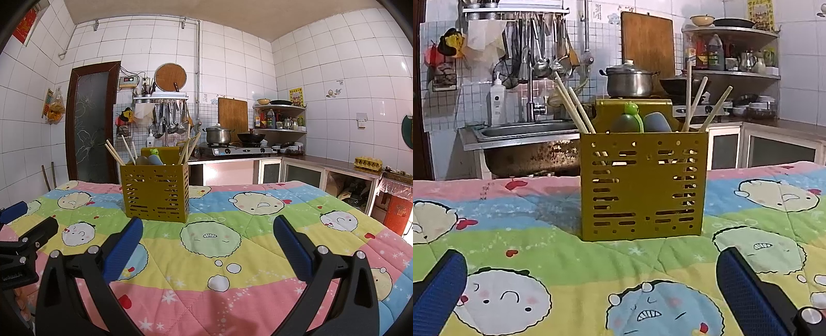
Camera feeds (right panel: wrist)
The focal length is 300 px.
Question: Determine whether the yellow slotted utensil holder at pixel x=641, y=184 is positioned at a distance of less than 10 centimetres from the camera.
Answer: No.

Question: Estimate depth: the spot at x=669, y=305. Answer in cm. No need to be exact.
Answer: 24 centimetres.

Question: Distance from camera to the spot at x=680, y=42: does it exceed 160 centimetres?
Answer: Yes.

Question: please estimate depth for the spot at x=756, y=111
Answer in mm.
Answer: 1932 millimetres.

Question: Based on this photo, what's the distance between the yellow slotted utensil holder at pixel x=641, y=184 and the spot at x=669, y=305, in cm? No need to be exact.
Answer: 15 centimetres.

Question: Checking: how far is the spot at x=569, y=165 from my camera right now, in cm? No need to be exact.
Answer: 130 centimetres.

